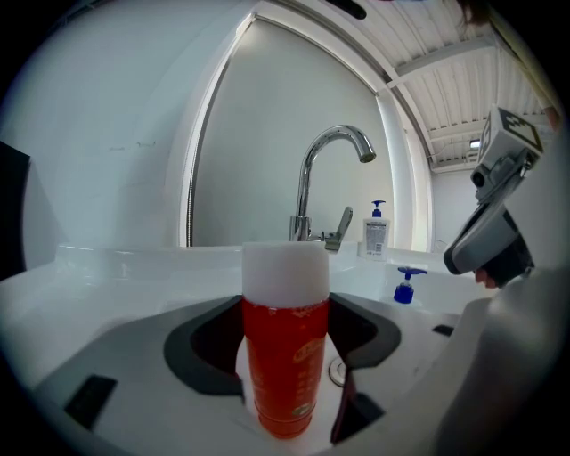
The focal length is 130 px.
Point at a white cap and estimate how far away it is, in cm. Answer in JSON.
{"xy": [286, 272], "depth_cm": 6.4}
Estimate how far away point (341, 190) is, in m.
0.638
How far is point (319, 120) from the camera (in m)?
0.562
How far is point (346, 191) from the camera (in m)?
0.658
